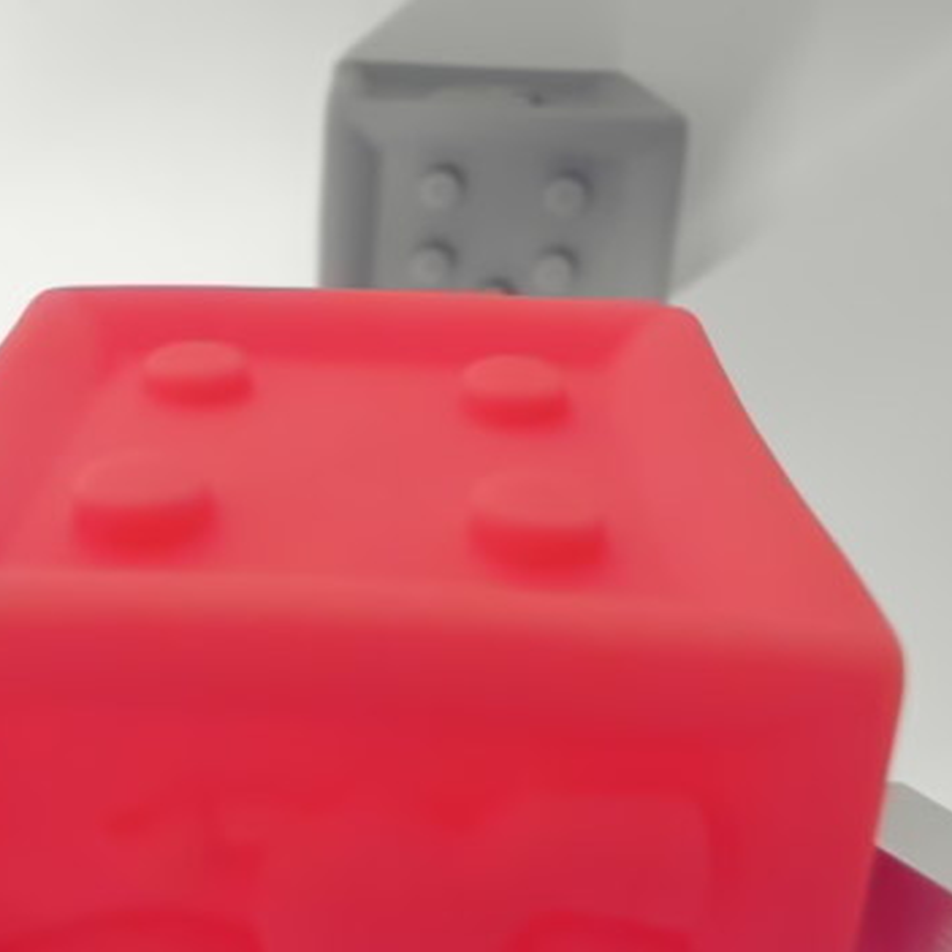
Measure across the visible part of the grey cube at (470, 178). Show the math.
True span ≈ 5.3 cm
Endpoints: (326, 172), (678, 187)
Span in the image = sqrt((678 - 326)^2 + (187 - 172)^2) = 352 px
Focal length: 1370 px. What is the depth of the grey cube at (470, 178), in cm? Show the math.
Depth = focal length * true span / span in the image = 1370 * 5.3 / 352 = 20.6 cm
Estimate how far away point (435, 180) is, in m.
0.209
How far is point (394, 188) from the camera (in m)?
0.210
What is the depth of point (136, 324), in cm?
10.0
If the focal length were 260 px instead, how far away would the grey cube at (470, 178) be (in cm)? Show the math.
Depth = focal length * true span / span in the image = 260 * 5.3 / 352 = 3.9 cm
